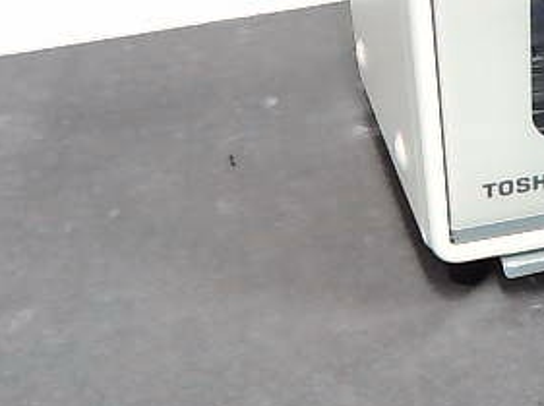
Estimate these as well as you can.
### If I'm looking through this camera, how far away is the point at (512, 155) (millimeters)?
Estimated at 314 mm.

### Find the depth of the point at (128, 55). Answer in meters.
Somewhere near 0.705 m.

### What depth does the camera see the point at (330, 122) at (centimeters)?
The camera is 53.3 cm from the point at (330, 122).

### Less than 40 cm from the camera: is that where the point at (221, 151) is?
Nope.

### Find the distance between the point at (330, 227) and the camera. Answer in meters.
I'd say 0.426 m.

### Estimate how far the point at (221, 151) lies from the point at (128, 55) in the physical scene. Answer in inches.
About 8.5 in, straight-line.

